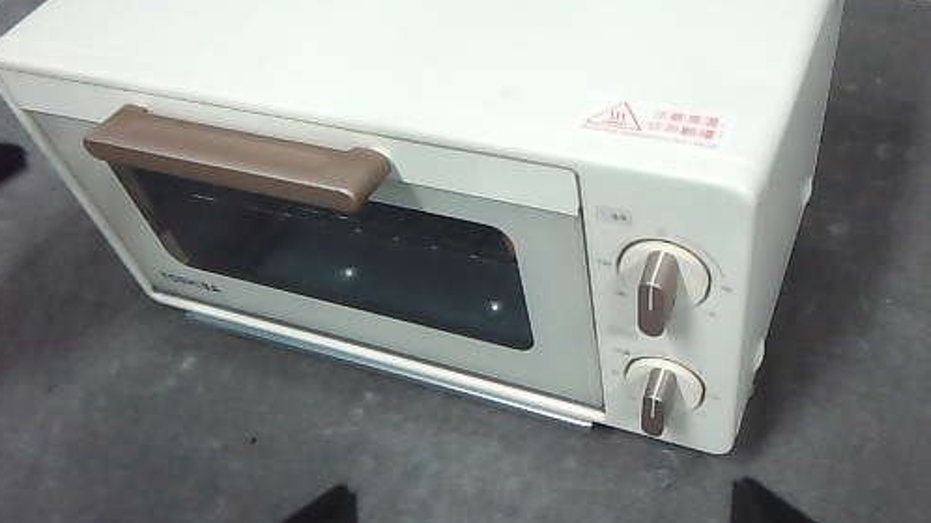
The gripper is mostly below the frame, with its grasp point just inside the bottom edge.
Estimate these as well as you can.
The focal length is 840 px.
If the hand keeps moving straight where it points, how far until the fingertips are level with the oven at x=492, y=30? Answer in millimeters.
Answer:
around 261 millimeters
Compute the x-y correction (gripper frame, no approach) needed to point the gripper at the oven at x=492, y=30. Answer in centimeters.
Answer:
2.1 centimeters to the left and 5.3 centimeters up
